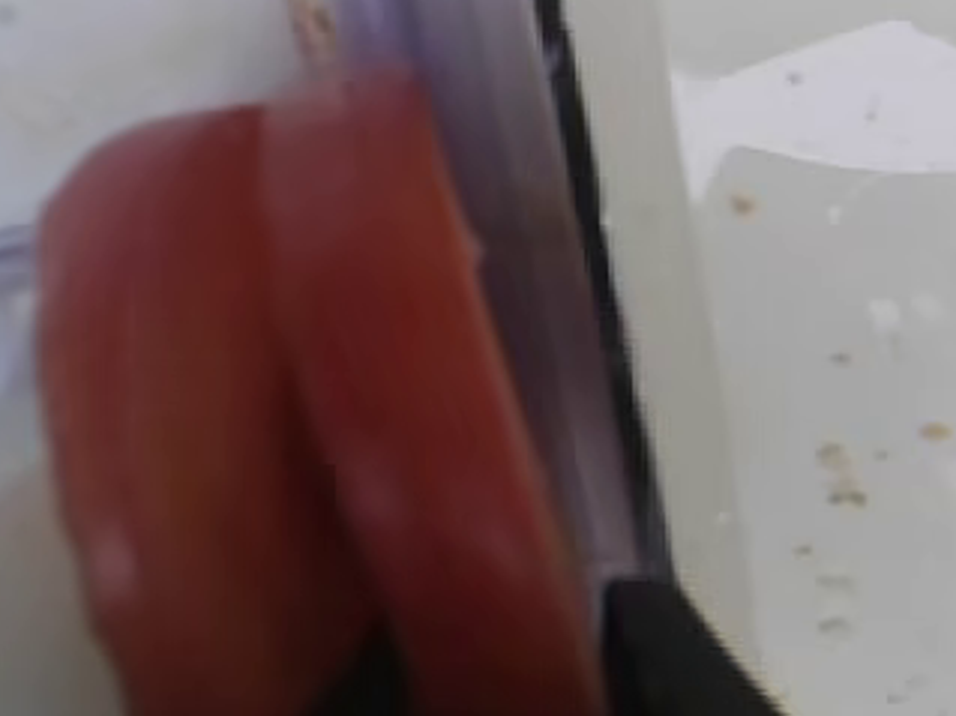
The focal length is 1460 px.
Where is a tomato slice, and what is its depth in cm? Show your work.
Location: (190, 477)
Edges: (61, 492), (306, 436)
Size in pixels = sqrt((306 - 61)^2 + (492 - 436)^2) = 251 px
Physical size ≈ 1.5 cm
Distance = focal length * physical size / size in pixels = 1460 * 1.5 / 251 = 8.7 cm
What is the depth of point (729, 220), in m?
0.144
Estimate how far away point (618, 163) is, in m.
0.141
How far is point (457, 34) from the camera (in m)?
0.135
